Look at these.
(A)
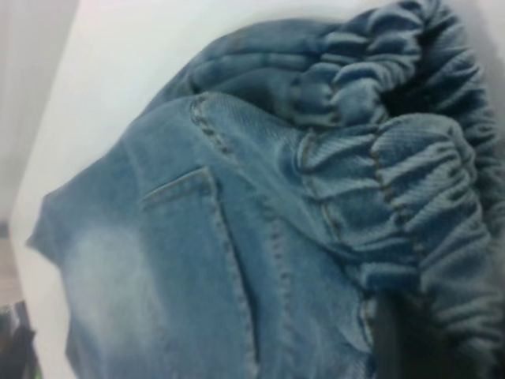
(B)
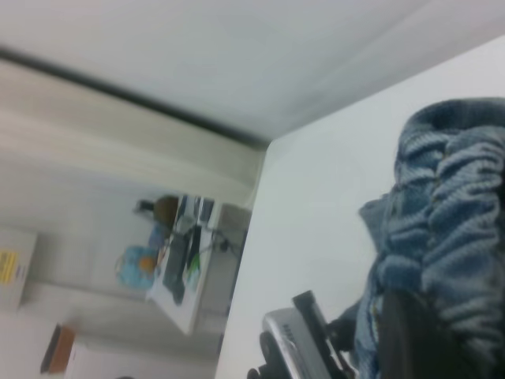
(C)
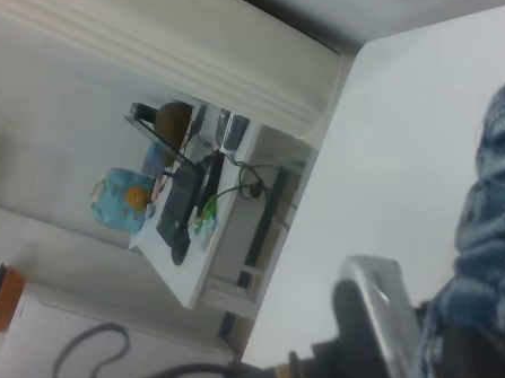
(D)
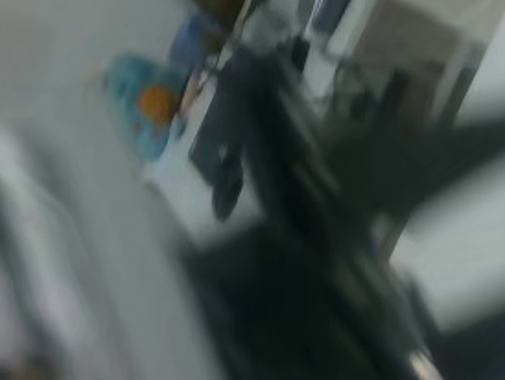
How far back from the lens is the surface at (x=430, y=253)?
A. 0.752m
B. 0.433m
A
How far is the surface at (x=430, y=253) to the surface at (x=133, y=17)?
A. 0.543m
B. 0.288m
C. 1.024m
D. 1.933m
D
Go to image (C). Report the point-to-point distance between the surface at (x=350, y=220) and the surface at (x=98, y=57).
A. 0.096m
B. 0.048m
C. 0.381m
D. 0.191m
C
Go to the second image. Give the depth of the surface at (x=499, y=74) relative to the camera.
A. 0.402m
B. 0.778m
A
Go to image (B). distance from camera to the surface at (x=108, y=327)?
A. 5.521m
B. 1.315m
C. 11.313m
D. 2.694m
D
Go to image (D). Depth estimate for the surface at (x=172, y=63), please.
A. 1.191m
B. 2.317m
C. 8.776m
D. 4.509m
B
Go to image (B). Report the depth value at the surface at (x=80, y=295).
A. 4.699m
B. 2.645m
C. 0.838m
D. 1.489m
B
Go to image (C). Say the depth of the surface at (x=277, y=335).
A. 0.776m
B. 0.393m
A
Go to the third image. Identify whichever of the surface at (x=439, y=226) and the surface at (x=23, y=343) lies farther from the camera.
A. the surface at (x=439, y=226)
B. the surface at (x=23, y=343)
B
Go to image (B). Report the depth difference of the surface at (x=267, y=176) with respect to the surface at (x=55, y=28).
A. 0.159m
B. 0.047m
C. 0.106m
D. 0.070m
A
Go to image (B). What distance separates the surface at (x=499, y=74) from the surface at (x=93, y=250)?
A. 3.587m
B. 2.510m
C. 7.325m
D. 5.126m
B
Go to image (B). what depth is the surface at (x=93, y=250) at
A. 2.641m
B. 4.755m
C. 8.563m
A
